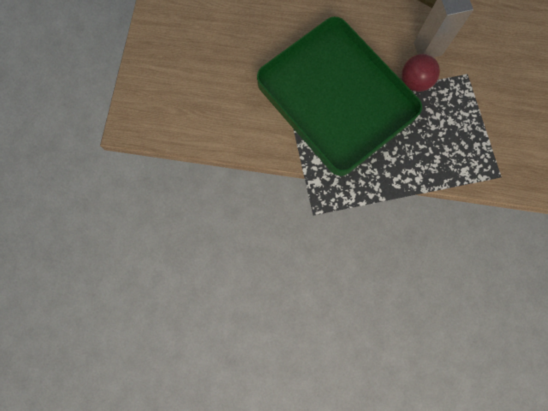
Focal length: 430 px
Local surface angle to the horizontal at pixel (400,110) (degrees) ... 0
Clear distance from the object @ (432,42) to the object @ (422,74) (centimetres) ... 1.5
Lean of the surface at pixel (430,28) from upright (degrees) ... 0
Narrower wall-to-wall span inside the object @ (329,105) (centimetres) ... 21.6
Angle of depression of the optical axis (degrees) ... 78
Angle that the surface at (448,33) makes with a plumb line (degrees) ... 0
